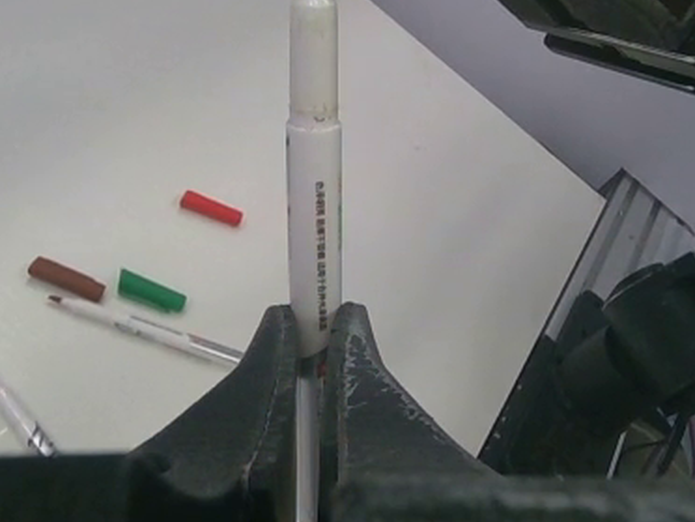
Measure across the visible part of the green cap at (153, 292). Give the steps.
Actual span: about 3.9 cm
Opposite edges: (121, 282), (184, 303)
Apparent span = sqrt((184 - 121)^2 + (303 - 282)^2) = 66 px
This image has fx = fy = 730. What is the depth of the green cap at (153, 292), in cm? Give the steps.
Depth = focal length * actual span / apparent span = 730 * 3.9 / 66 = 43.1 cm
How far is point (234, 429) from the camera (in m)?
0.086
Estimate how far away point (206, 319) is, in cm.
44.0
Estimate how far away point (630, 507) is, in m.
0.034
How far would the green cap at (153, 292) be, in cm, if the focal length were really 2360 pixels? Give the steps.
Depth = focal length * actual span / apparent span = 2360 * 3.9 / 66 = 139.5 cm
